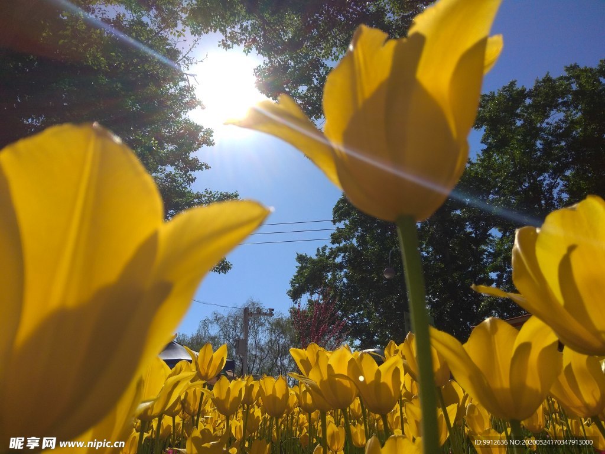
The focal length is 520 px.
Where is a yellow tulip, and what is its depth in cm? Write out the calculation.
Position in the image: (503, 366)
Opposite edges: (433, 345), (555, 378)
Size in the image = sqrt((555 - 433)**2 + (378 - 345)**2) = 126 px
Real size ~ 6.4 cm
Depth = focal length * real size / size in the image = 520 * 6.4 / 126 = 26.4 cm
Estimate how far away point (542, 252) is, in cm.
24.4
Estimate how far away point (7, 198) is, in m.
0.168
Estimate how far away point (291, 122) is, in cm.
21.1
